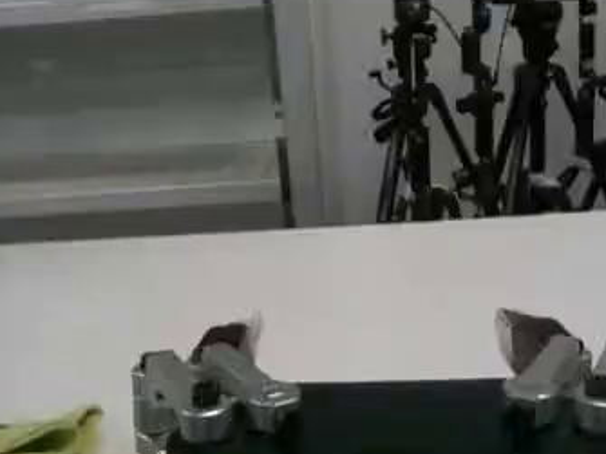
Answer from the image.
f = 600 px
How far is the spot at pixel (x=473, y=364) from me, looking through this camera in metres? Answer in a sentence. The spot at pixel (x=473, y=364) has a depth from the camera of 0.40 metres.
the camera and the spot at pixel (x=426, y=179) more than 0.7 metres apart? (Y/N) Y
How far back from the lens is the spot at pixel (x=198, y=132) in metres? Answer in a sentence. From where the picture was taken, the spot at pixel (x=198, y=132) is about 1.54 metres away.
What's the depth of the spot at pixel (x=113, y=44) in this frame in metres? Answer in a sentence. Relative to the camera, the spot at pixel (x=113, y=44) sits at a depth of 1.50 metres.
